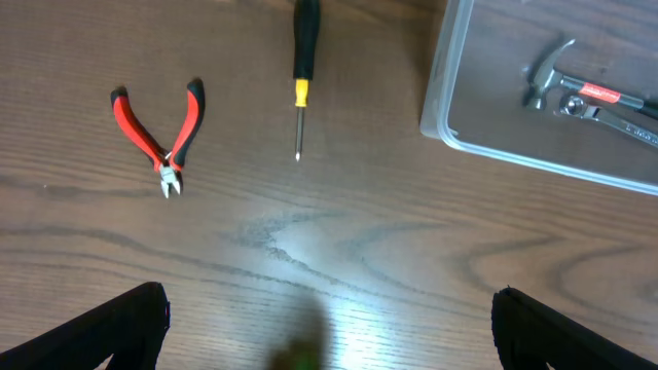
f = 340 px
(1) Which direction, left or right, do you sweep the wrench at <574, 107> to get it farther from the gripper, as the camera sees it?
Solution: Right.
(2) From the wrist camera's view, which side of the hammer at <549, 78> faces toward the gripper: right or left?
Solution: Left.
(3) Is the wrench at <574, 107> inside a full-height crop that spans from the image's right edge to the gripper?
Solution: Yes.
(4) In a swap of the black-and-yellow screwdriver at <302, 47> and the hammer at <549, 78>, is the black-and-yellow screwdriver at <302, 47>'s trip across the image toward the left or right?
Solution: Right.
